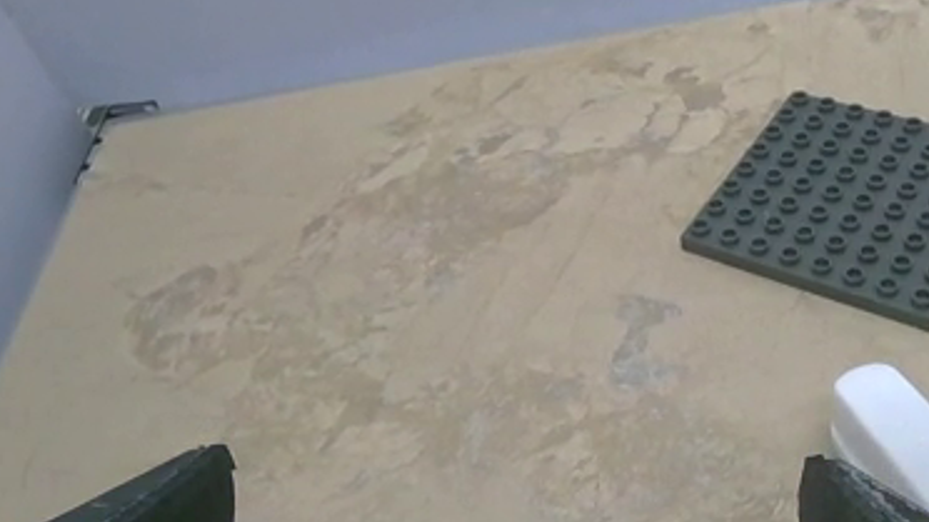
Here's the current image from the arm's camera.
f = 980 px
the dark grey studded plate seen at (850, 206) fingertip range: 37 centimeters.
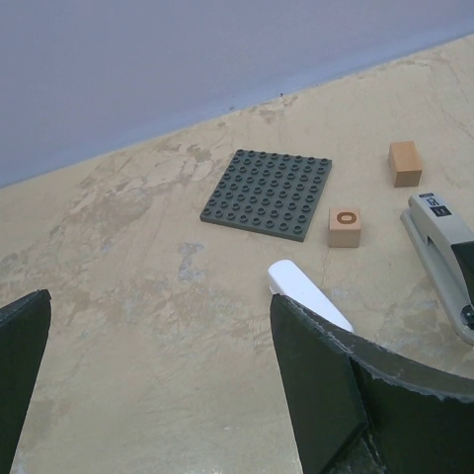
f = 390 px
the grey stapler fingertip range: 29 centimeters.
